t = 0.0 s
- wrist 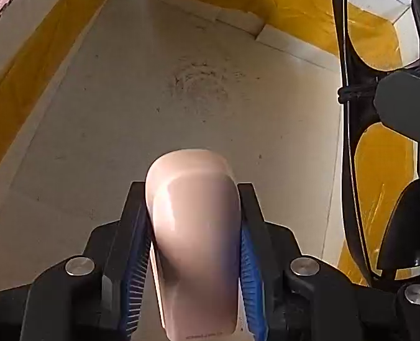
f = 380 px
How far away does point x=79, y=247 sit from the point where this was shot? 22.3 cm
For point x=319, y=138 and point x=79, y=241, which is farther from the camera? point x=319, y=138
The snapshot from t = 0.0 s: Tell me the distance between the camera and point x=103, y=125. 24.9 cm
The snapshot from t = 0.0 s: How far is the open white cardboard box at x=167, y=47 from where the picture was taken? 28.0 cm
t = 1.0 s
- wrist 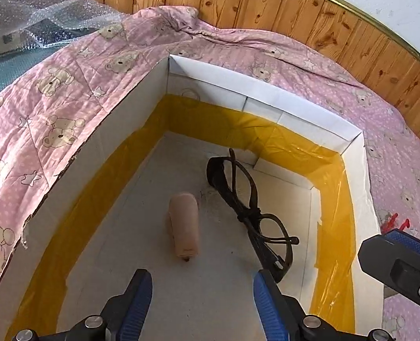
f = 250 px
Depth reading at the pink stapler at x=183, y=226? 21.7 cm
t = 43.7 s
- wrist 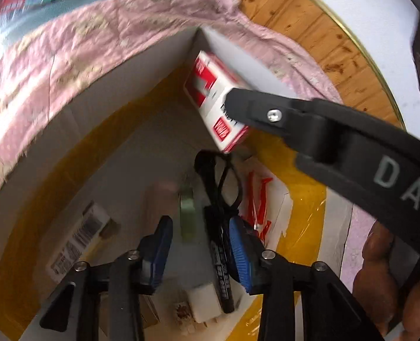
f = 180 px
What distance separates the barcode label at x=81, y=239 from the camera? 9.9 cm
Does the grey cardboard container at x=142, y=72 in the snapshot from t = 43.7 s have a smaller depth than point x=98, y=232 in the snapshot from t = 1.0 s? yes
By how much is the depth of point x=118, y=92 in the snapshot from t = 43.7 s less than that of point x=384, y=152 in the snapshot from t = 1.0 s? 35.5 cm
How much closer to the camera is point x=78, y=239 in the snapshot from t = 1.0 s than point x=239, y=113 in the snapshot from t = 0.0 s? 11.5 cm
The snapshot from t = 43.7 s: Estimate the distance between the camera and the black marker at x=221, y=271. 17.6 cm
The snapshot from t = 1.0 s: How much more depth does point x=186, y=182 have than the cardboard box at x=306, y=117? 4.4 cm
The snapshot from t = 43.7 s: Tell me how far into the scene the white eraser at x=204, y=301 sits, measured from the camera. 15.0 cm
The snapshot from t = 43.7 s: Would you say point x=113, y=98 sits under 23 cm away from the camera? yes
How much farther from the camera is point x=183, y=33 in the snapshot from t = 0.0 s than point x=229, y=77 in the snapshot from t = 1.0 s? 5.2 cm
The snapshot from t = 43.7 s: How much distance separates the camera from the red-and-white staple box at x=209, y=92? 11.6 cm
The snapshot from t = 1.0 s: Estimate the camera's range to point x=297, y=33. 51.2 cm
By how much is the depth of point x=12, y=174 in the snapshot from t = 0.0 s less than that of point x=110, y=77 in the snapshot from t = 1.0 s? 16.6 cm
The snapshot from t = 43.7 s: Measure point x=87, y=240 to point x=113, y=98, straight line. 9.9 cm
